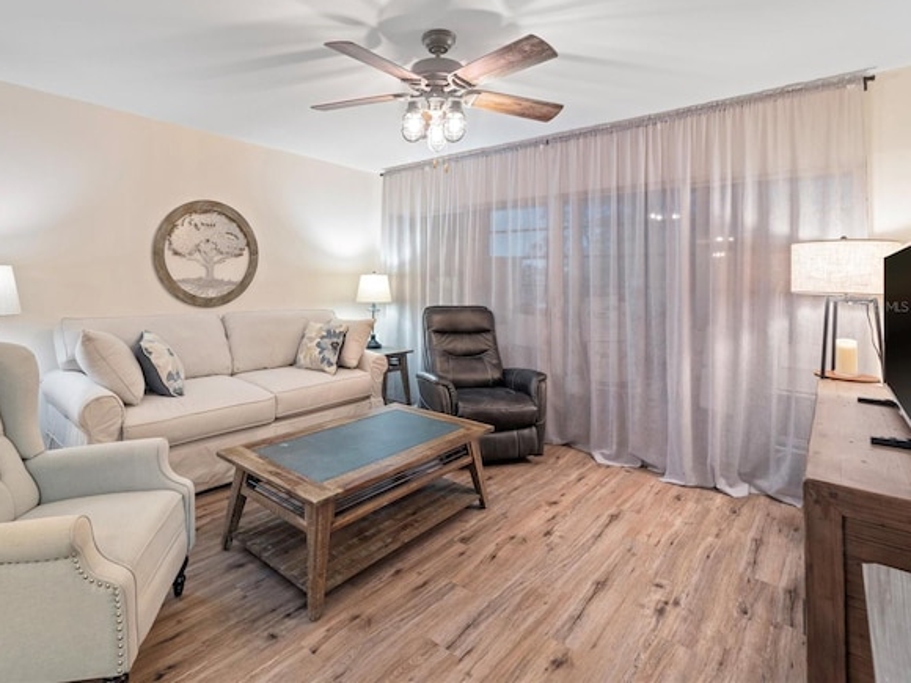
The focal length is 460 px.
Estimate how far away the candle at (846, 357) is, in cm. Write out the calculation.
Endpoints: (847, 338), (846, 376)
True span ~ 20.0 cm
Span in the image = sqrt((847 - 846)**2 + (376 - 338)**2) = 38 px
Depth = focal length * true span / span in the image = 460 * 20.0 / 38 = 242.1 cm
